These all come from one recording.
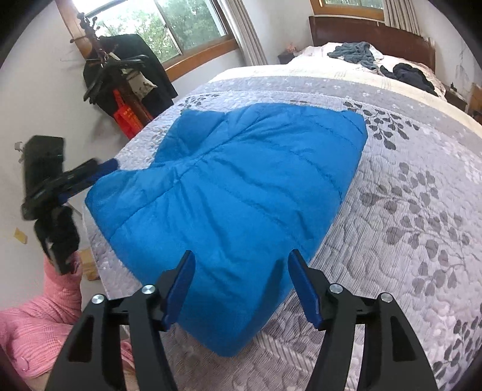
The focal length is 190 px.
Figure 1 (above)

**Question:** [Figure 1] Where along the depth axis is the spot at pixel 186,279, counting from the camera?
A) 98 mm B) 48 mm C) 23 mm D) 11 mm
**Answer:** A) 98 mm

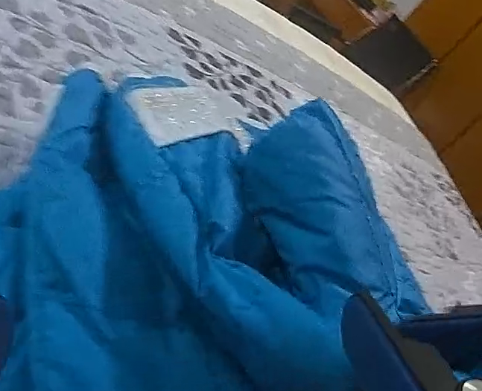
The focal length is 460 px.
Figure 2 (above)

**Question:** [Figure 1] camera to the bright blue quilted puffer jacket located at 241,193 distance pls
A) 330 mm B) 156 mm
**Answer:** B) 156 mm

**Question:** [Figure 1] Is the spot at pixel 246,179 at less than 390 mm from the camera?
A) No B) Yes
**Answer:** B) Yes

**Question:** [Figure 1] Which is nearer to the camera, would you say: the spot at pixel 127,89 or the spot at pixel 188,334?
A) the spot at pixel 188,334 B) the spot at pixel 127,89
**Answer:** A) the spot at pixel 188,334

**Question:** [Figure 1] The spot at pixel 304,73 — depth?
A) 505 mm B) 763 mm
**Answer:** A) 505 mm

